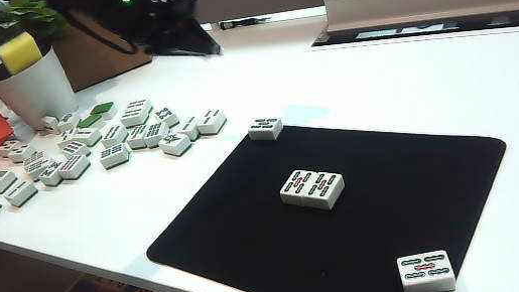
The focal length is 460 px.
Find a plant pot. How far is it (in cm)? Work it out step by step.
Position in the image: (37, 92)
Endpoints: (11, 108), (66, 78)
Apparent span = sqrt((66 - 11)^2 + (108 - 78)^2) = 63 px
Real span: about 12.9 cm
Distance = focal length * real span / apparent span = 460 * 12.9 / 63 = 94.2 cm
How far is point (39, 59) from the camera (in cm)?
94.6
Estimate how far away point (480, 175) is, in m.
0.502
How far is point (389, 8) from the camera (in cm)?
85.4
